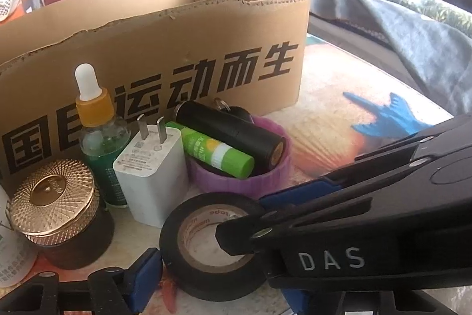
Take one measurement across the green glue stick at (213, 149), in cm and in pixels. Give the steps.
True size ~ 1.5 cm
Edges: (207, 164), (217, 141)
Size in the image = sqrt((217 - 207)**2 + (164 - 141)**2) = 25 px
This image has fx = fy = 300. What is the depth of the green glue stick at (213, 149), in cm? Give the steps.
Depth = focal length * true size / size in the image = 300 * 1.5 / 25 = 18.0 cm
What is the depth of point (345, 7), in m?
0.424
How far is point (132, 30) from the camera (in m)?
0.151
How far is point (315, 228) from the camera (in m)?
0.074
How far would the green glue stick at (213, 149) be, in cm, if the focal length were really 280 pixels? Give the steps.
Depth = focal length * true size / size in the image = 280 * 1.5 / 25 = 16.8 cm
